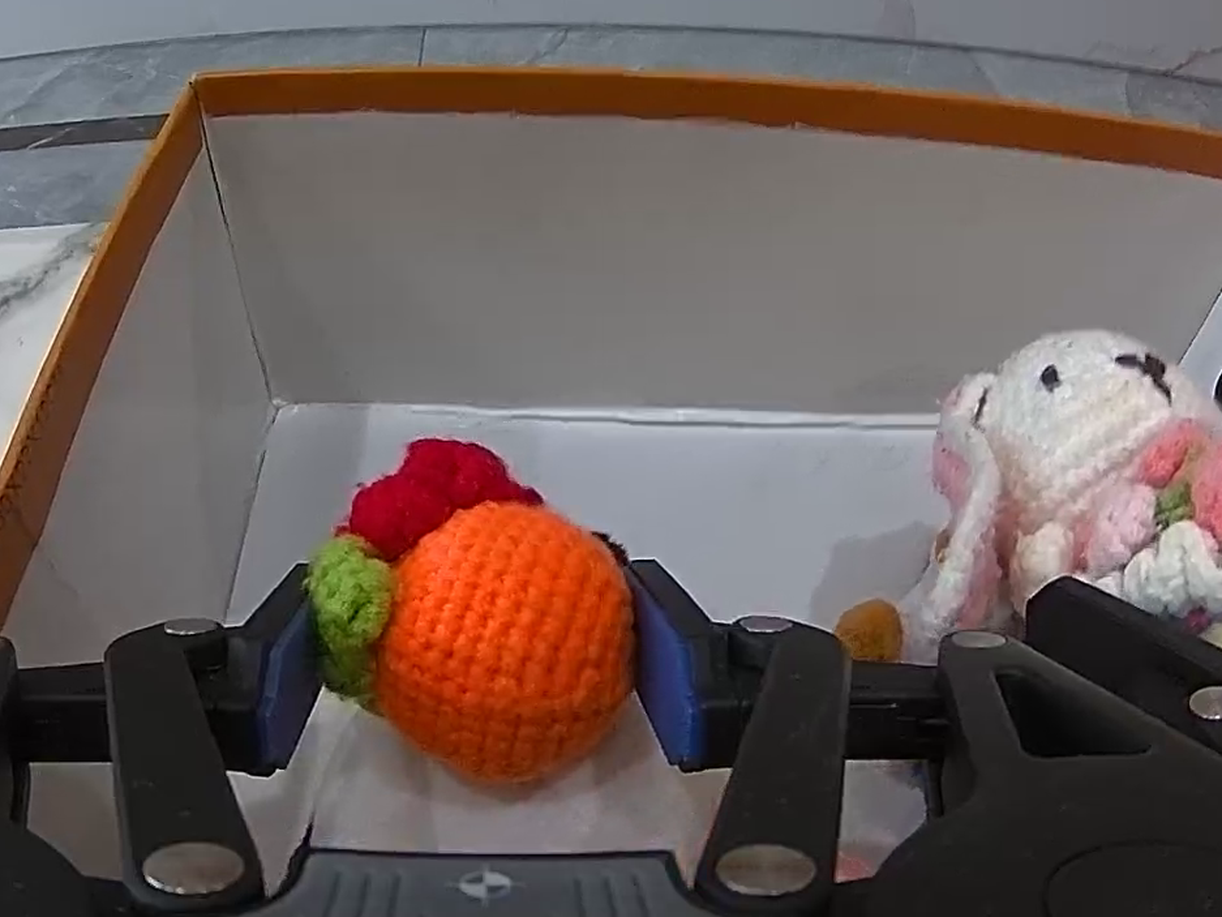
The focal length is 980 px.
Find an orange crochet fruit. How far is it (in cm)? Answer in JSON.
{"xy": [502, 656], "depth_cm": 12.1}
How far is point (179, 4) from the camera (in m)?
1.252
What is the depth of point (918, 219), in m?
0.223
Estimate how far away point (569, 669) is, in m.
0.122
